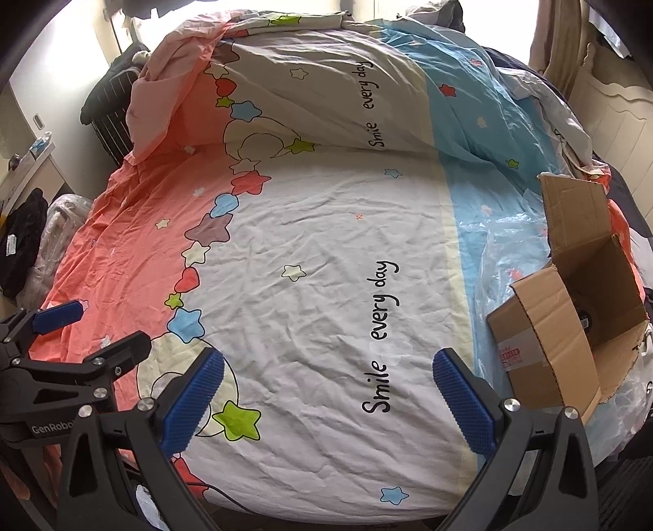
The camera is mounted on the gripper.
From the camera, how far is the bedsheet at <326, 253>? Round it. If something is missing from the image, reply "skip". 15 inches
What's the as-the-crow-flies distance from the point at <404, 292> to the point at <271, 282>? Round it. 7 inches
